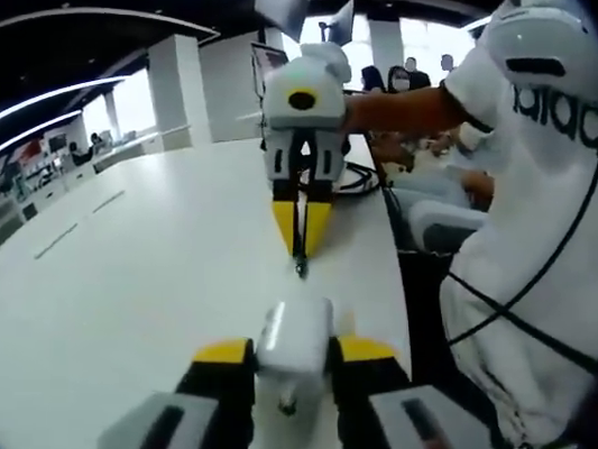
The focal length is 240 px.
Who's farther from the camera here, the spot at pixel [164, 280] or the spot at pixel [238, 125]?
the spot at pixel [238, 125]
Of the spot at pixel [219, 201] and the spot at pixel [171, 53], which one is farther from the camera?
the spot at pixel [171, 53]
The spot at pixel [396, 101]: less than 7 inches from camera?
nope
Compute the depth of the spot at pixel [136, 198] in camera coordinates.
16.3 inches
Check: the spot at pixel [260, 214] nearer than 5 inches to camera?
nope
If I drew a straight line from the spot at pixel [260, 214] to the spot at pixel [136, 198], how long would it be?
12.7 inches
